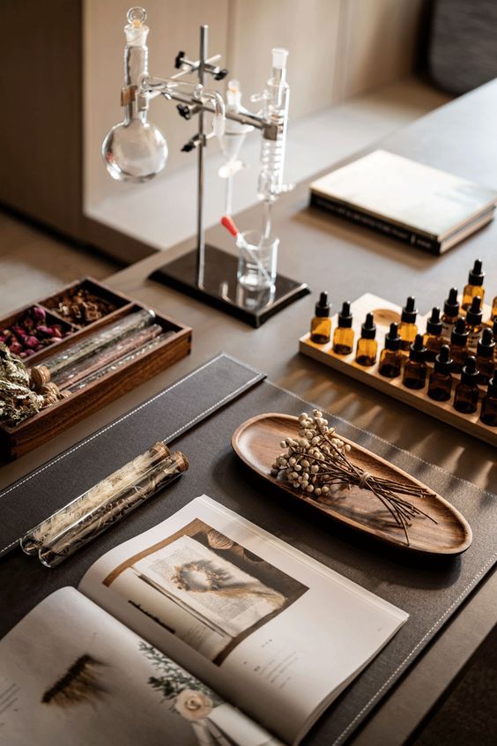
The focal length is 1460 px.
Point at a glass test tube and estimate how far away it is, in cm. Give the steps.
Position in the image: (112, 511)
Endpoints: (41, 562), (186, 458)
Span in pixels = sqrt((186 - 41)^2 + (562 - 458)^2) = 178 px
Actual span: about 18.0 cm
Distance = focal length * actual span / span in pixels = 1460 * 18.0 / 178 = 147.6 cm
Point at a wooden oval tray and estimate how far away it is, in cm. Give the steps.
Position in the image: (353, 497)
Endpoints: (235, 432), (466, 547)
Span in pixels = sqrt((466 - 235)^2 + (547 - 432)^2) = 258 px
Actual span: about 26.8 cm
Distance = focal length * actual span / span in pixels = 1460 * 26.8 / 258 = 151.7 cm
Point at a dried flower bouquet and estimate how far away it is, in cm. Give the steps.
Position in the image: (338, 471)
Endpoints: (282, 441), (435, 522)
Span in pixels = sqrt((435 - 282)^2 + (522 - 441)^2) = 173 px
Actual span: about 18.1 cm
Distance = focal length * actual span / span in pixels = 1460 * 18.1 / 173 = 152.8 cm
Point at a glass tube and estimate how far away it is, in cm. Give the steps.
Position in the image: (92, 497)
Endpoints: (22, 548), (166, 446)
Span in pixels = sqrt((166 - 22)^2 + (548 - 446)^2) = 176 px
Actual span: about 18.0 cm
Distance = focal length * actual span / span in pixels = 1460 * 18.0 / 176 = 149.3 cm
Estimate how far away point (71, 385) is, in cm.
163.1
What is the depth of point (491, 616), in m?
1.425
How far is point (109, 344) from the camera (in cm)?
169.1
